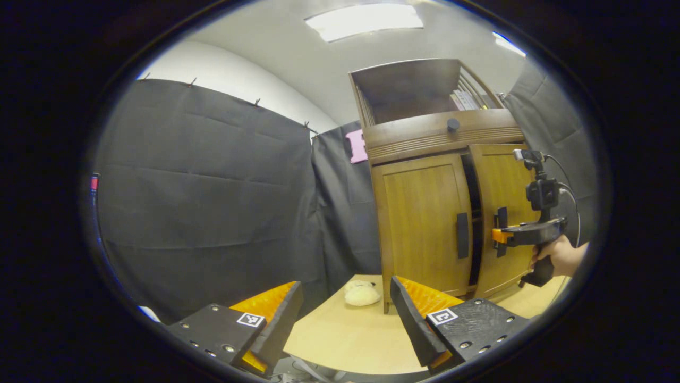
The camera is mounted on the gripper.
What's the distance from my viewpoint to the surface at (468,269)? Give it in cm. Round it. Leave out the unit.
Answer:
36
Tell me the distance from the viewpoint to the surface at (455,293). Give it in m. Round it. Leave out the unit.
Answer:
0.36
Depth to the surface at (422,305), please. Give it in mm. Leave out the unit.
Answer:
84
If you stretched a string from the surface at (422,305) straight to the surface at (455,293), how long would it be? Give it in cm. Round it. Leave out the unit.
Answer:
50
